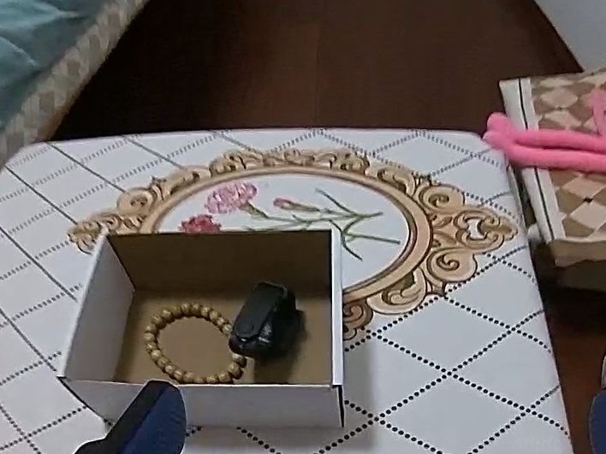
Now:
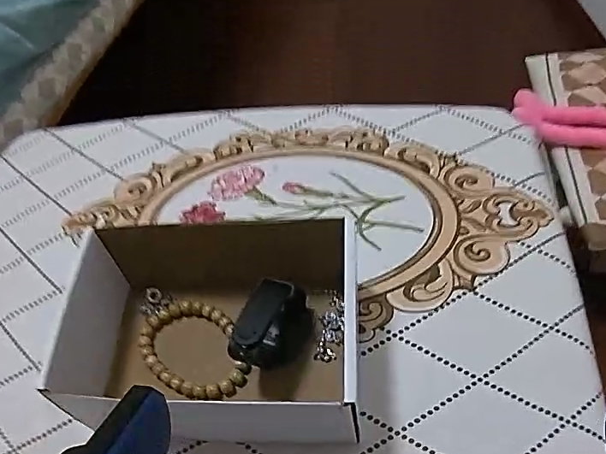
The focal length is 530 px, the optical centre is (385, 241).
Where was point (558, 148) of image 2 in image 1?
[528, 169]
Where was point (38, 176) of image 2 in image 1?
[42, 186]
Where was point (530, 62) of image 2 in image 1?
[503, 86]
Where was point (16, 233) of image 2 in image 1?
[23, 239]
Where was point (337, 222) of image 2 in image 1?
[325, 233]
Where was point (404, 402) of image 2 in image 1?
[382, 392]
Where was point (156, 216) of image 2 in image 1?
[157, 226]
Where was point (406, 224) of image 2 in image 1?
[384, 237]
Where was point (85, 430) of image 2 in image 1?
[97, 421]
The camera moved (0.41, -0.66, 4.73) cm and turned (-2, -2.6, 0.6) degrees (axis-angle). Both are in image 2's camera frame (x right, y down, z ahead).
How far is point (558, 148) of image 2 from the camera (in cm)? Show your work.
Match in image 1: (528, 169)
Lens distortion: too large to triangulate
Depth by eye ~ 82.2 cm
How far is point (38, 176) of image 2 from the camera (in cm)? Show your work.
Match in image 1: (42, 186)
Lens distortion: too large to triangulate
Depth by eye ~ 45.4 cm
